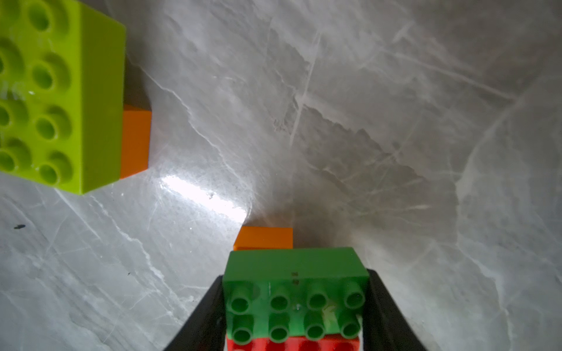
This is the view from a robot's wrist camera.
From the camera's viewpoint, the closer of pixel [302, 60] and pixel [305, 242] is pixel [302, 60].
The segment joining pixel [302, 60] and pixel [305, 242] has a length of 96 millimetres.
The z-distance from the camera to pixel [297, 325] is 86 millimetres.
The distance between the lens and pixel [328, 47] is 94 millimetres.
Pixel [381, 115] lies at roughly 101 millimetres from the camera.
